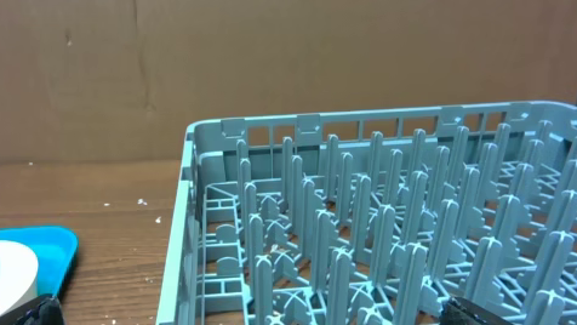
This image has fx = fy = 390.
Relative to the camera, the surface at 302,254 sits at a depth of 394 mm.
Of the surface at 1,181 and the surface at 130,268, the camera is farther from the surface at 1,181.
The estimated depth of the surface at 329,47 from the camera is 592 mm.
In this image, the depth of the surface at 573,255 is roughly 416 mm.
